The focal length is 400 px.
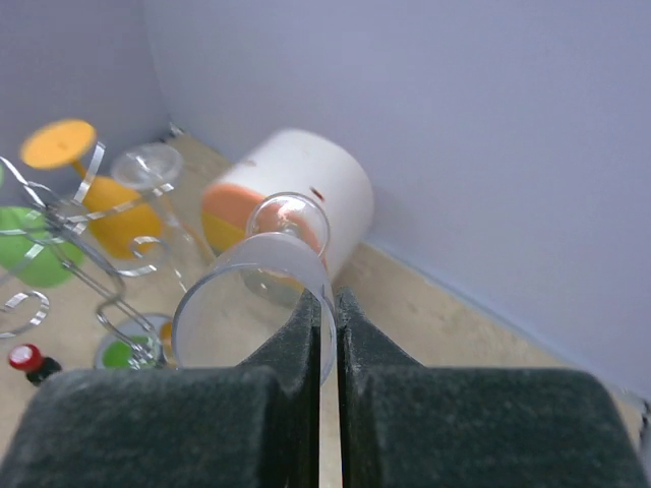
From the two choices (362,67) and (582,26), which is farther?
(362,67)

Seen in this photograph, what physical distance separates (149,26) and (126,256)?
559 mm

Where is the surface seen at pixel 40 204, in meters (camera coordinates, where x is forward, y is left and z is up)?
(0.389, 0.288, 0.044)

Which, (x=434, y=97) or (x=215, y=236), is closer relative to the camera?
(x=434, y=97)

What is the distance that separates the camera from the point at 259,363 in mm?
81

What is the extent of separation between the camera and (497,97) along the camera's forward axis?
20.77 inches

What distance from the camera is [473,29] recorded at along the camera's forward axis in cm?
49.7

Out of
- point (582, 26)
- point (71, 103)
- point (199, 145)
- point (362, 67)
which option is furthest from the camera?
point (199, 145)

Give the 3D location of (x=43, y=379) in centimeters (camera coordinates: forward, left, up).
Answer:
(57.6, 42.3, -19.1)

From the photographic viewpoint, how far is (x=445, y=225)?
704 millimetres

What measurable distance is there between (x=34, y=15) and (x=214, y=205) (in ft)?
1.573

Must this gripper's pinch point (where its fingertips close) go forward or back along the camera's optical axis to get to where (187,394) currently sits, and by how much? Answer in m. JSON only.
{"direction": "back", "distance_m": 0.116}

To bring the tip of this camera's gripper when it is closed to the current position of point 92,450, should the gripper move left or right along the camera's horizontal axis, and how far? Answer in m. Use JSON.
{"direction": "left", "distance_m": 0.018}

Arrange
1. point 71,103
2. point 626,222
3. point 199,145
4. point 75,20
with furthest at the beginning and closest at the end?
point 199,145 > point 71,103 > point 75,20 > point 626,222

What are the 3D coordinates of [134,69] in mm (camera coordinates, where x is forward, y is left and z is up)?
(866, 433, 394)

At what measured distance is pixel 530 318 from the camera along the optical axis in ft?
2.357

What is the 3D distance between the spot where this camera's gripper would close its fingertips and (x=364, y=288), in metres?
0.613

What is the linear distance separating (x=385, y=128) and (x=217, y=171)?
44.5cm

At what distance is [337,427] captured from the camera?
0.595 metres

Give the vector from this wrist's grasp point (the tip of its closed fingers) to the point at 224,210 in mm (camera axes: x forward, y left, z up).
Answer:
(428, 155, 71)

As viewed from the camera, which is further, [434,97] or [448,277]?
[448,277]

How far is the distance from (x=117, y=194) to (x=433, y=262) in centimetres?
55.1

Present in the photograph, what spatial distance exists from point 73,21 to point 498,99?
0.754 m

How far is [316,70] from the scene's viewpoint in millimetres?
666

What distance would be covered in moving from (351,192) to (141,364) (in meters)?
0.413

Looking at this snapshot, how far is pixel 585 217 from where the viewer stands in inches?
21.78

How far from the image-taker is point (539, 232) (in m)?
0.607
